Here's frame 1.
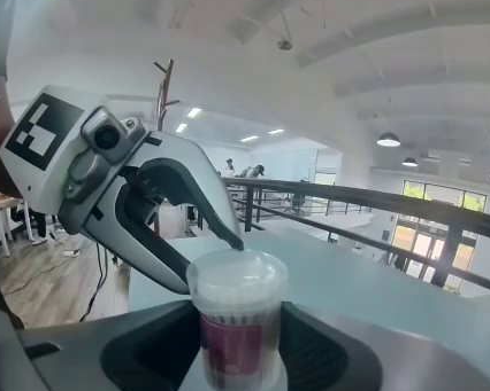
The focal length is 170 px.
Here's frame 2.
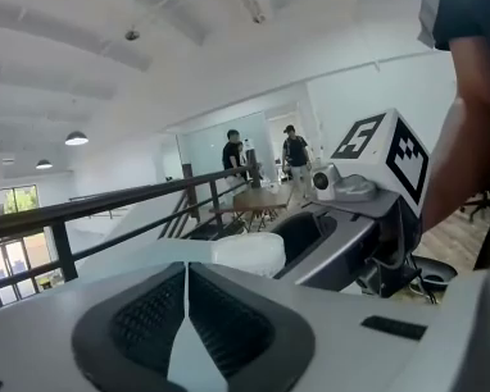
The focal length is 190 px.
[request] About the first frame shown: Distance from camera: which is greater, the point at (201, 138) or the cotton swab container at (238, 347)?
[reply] point at (201, 138)
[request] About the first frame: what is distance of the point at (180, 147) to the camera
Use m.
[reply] 0.13
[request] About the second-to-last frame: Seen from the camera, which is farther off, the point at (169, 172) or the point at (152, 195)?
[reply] point at (152, 195)
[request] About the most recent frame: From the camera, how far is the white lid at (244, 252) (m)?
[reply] 0.15
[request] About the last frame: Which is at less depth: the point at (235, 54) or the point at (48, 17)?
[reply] point at (48, 17)
